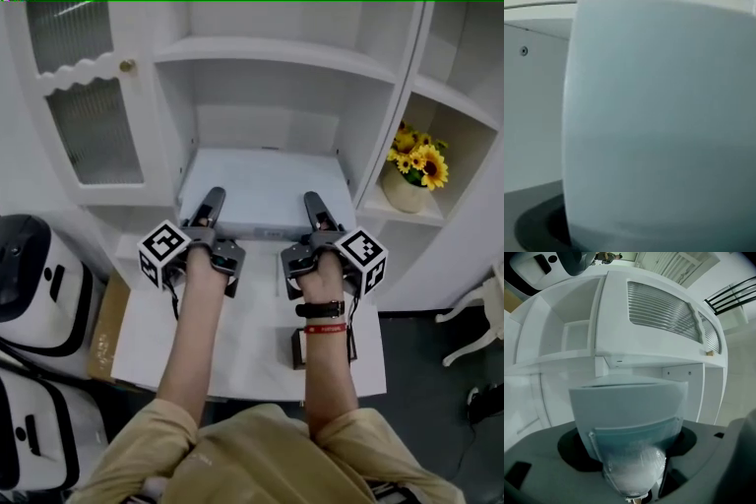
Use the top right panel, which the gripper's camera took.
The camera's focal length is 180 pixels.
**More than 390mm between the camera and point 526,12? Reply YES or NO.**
NO.

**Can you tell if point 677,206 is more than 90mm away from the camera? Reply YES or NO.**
NO.

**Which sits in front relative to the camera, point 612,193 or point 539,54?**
Point 612,193.

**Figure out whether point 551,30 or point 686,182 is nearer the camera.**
Point 686,182.

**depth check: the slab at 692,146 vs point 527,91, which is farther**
Point 527,91.

